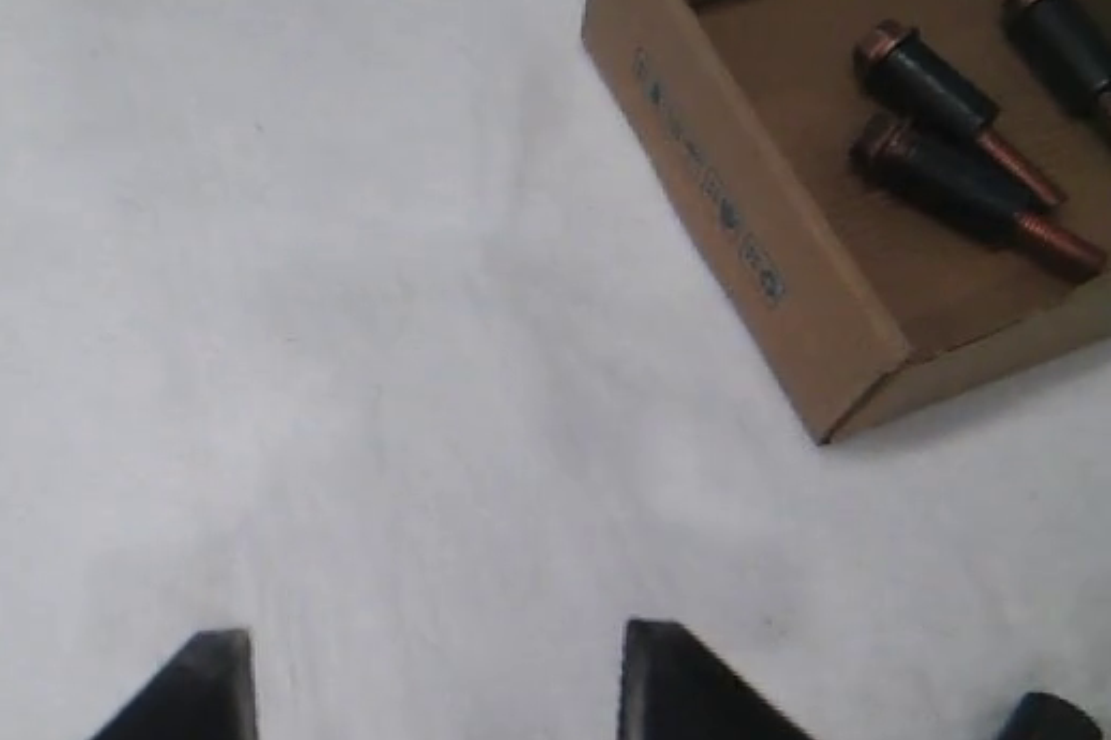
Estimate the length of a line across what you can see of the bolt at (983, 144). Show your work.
True size: about 7.4 cm
Opposite edges: (865, 36), (1052, 207)
Size in pixels = sqrt((1052 - 865)^2 + (207 - 36)^2) = 253 px
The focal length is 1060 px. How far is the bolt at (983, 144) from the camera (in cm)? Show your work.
Depth = focal length * true size / size in pixels = 1060 * 7.4 / 253 = 31.0 cm
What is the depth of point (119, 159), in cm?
32.7
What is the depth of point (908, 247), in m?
0.310
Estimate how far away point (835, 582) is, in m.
0.277
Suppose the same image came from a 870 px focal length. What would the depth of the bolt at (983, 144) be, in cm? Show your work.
Depth = focal length * true size / size in pixels = 870 * 7.4 / 253 = 25.4 cm
